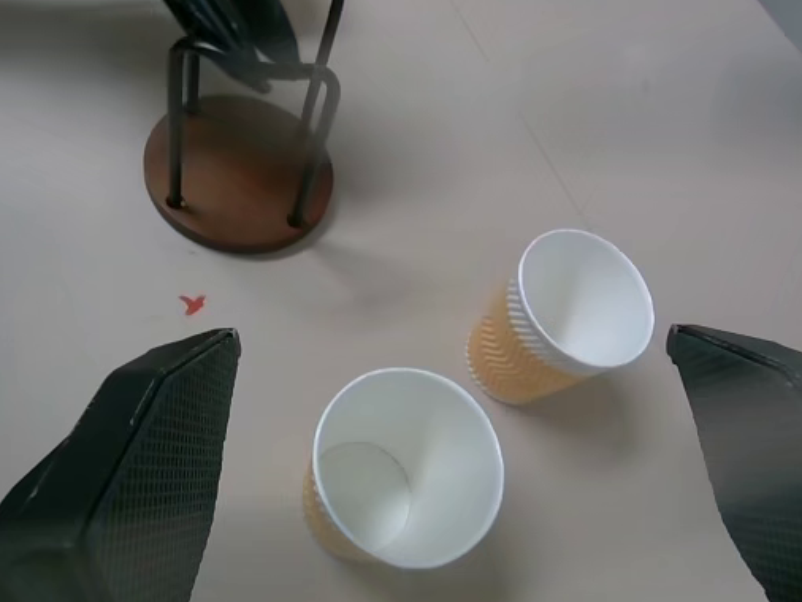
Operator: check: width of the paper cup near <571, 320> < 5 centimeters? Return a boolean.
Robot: false
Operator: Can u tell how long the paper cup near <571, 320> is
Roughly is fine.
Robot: 10 centimeters
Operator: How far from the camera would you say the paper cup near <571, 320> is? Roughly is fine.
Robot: 35 centimeters
